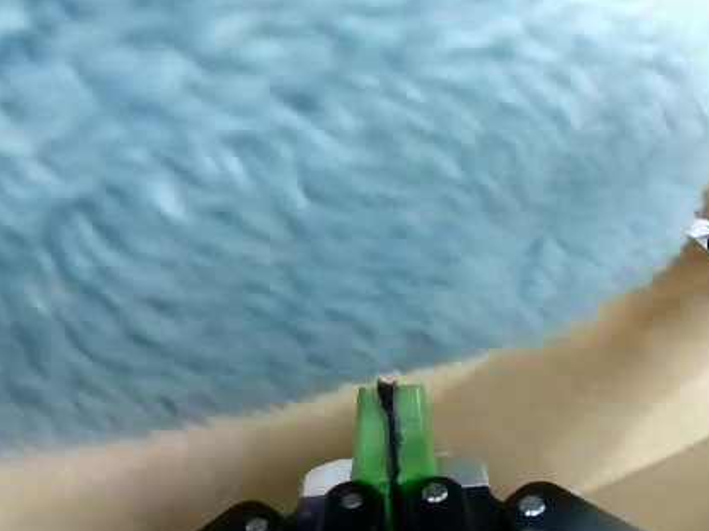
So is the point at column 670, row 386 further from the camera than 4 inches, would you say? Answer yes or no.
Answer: yes
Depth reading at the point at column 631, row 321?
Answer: about 8.1 inches
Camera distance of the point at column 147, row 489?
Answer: about 6.1 inches
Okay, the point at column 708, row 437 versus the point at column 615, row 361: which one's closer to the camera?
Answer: the point at column 708, row 437
